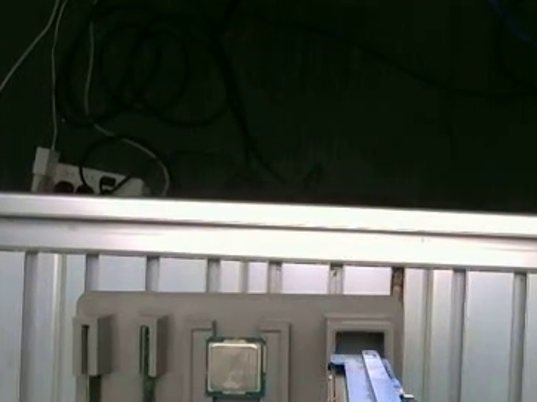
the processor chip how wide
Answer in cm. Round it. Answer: 3 cm.
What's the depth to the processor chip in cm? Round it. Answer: 36 cm.
